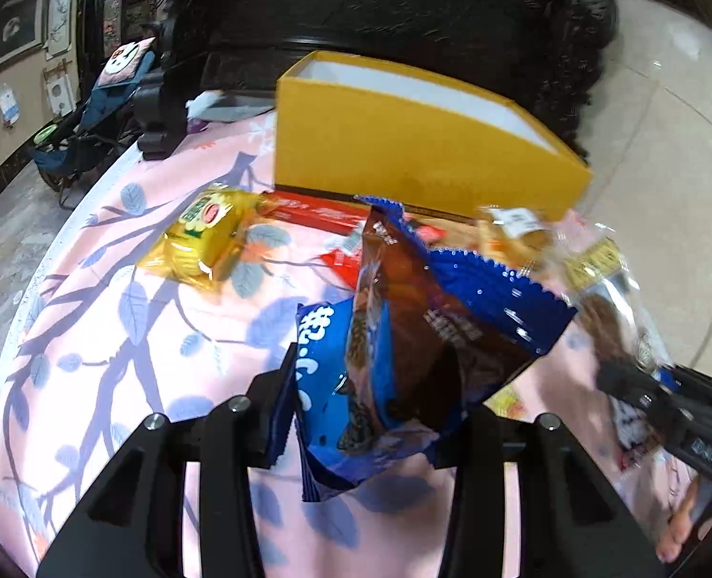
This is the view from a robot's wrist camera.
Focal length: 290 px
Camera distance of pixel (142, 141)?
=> That's 9.9 inches.
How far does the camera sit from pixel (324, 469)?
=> 3.3 inches from the camera.
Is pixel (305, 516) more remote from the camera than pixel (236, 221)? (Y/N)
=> N
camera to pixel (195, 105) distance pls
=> 15.5 inches from the camera.
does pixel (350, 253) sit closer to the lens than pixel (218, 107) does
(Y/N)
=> Y
